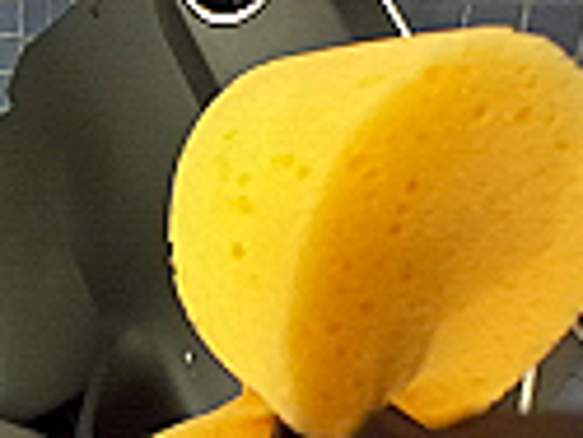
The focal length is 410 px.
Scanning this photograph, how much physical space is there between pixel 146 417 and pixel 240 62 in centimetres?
20.5

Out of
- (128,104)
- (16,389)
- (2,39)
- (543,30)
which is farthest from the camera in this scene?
(2,39)

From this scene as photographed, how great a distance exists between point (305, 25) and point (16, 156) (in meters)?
0.265

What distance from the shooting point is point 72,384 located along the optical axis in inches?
11.72

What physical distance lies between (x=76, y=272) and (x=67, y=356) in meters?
0.067

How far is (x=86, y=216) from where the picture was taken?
0.255m

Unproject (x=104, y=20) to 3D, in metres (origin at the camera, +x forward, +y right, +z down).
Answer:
(0.231, -0.110, -0.118)

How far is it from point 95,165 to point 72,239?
55 millimetres

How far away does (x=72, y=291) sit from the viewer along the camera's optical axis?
0.969 feet

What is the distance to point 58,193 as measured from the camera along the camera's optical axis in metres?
0.262

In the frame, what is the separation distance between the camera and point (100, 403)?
22.0 centimetres

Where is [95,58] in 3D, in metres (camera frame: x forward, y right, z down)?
(0.237, -0.119, -0.098)

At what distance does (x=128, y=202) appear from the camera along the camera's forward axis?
0.245m

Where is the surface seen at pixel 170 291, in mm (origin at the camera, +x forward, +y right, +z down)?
(245, -75, 45)

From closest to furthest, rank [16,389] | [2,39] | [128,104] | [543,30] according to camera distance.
[128,104]
[16,389]
[543,30]
[2,39]

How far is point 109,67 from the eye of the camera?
0.235 meters

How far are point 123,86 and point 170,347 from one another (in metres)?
0.161

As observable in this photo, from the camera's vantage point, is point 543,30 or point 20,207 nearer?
point 20,207

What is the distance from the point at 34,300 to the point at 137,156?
0.546ft

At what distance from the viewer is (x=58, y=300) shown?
0.299m

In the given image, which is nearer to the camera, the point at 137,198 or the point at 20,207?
the point at 137,198

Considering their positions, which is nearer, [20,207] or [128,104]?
[128,104]

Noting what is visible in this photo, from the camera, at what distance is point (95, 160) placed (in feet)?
0.814
